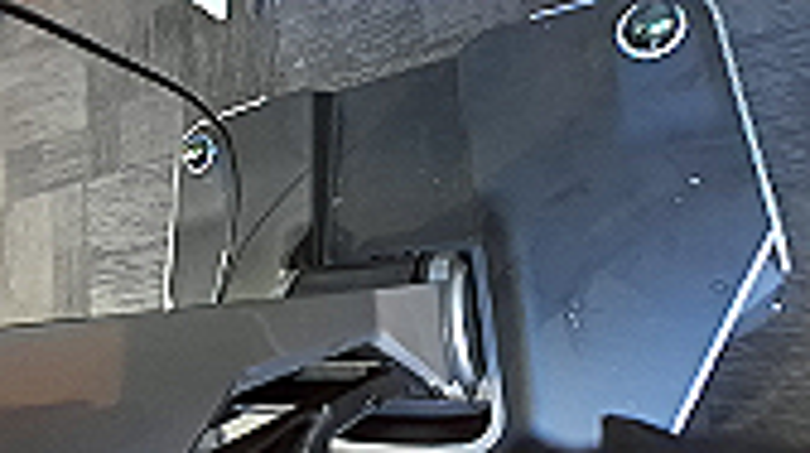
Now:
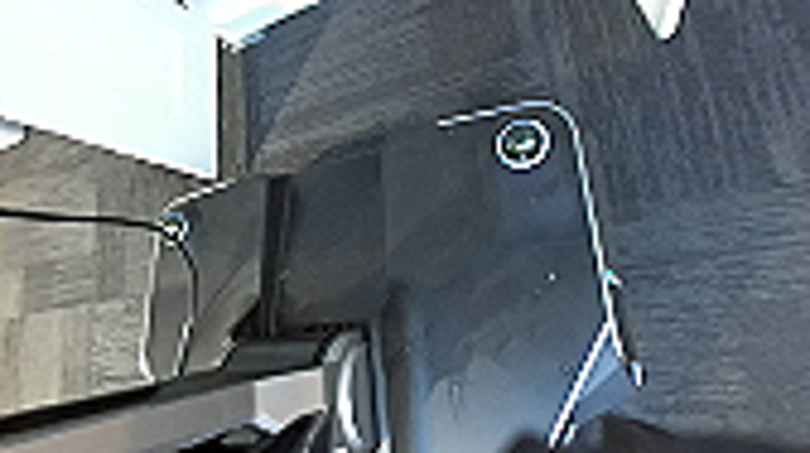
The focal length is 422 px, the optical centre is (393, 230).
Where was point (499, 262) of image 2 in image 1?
[623, 168]
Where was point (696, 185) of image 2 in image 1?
[794, 109]
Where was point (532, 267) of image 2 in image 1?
[668, 171]
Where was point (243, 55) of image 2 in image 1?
out of view
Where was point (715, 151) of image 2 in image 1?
out of view
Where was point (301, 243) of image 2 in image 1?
[356, 165]
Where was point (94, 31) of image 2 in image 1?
out of view
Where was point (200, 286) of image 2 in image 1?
[235, 217]
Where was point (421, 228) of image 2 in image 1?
[519, 135]
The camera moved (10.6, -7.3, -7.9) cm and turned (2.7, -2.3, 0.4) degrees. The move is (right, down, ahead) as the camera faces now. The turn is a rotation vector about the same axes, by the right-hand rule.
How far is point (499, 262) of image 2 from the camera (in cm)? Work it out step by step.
In image 1: (623, 168)
Lens distortion: small
Without the rotation = (623, 168) rotated by (-2.7, 2.3, -0.4) degrees = (644, 185)
Shift in x = 644 - 499 = 145 px
Pixels from centre = 644 - 393 = 251 px
Depth = (focal length * move right - pixels from centre * move ahead) / shift = (422 * 10.6 - 251 * (-7.9)) / 145 = (4473.2 - (-1982.9)) / 145 = 6456.1 / 145 = 44.5 cm
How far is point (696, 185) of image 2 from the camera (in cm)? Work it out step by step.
In image 1: (794, 109)
Lens distortion: small
Without the rotation = (794, 109) rotated by (-2.7, 2.3, -0.4) degrees = (821, 123)
Shift in x = 821 - 696 = 125 px
Pixels from centre = 821 - 393 = 428 px
Depth = (focal length * move right - pixels from centre * move ahead) / shift = (422 * 10.6 - 428 * (-7.9)) / 125 = (4473.2 - (-3381.2)) / 125 = 7854.4 / 125 = 62.8 cm
